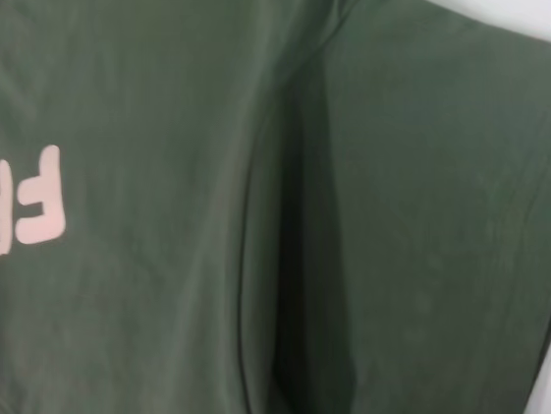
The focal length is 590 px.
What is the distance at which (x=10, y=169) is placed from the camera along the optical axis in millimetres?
324

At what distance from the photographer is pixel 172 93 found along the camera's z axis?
0.896 ft

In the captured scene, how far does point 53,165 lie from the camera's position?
30.8 centimetres

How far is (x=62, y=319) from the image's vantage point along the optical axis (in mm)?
294

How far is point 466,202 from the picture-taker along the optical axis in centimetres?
20.3

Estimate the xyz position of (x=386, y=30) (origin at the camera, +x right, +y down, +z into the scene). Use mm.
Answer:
(42, -66, 226)

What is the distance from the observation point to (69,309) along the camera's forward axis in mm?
292

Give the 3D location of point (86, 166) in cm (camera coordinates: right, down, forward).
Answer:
(-9.2, -2.0, 29.6)

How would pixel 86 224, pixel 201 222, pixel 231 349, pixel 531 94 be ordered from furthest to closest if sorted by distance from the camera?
pixel 86 224 → pixel 201 222 → pixel 231 349 → pixel 531 94

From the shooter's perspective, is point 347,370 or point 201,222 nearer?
point 347,370

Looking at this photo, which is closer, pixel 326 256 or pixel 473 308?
pixel 473 308

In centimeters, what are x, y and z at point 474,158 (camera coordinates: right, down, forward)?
(6.8, -1.7, 20.3)

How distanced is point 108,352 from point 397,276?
0.468 ft

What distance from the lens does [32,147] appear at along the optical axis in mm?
318

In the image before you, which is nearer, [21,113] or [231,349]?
[231,349]

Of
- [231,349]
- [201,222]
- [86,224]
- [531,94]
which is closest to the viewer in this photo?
[531,94]

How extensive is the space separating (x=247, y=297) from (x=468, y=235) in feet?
0.27

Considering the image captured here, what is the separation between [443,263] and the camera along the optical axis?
0.20 m

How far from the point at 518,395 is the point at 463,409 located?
18 millimetres

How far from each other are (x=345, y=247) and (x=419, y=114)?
0.06m

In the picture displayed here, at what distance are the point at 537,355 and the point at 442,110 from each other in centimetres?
8.8

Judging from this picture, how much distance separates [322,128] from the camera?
23.3 cm

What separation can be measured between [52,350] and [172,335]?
7.5 cm
